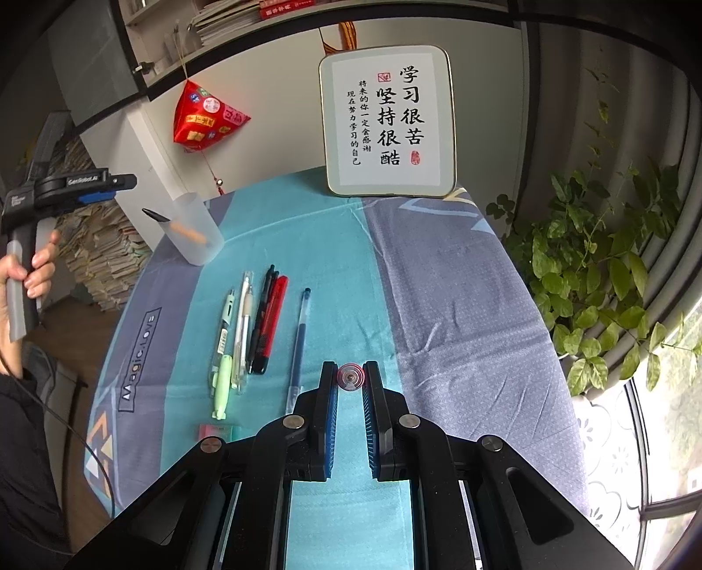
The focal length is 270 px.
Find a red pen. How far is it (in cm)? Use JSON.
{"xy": [350, 378], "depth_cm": 11.4}
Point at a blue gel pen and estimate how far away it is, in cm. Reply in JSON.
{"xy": [301, 342], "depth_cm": 25.1}
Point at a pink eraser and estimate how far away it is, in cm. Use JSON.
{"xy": [215, 431], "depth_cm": 20.3}
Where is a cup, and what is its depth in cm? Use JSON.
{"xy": [195, 237], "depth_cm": 33.7}
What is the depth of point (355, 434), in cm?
19.3
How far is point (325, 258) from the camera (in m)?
0.320
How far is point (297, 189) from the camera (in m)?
0.445
